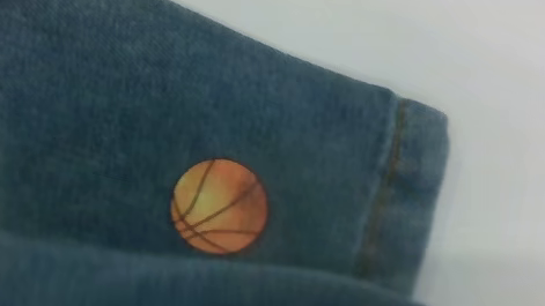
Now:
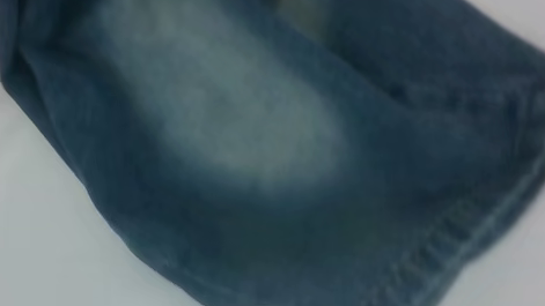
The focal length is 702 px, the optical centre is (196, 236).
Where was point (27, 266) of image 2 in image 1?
out of view
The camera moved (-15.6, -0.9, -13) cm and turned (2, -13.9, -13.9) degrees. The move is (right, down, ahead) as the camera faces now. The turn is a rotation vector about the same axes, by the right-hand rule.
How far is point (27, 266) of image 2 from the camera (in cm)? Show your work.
In image 1: out of view, so can't triangulate
Estimated depth ~ 41.3 cm
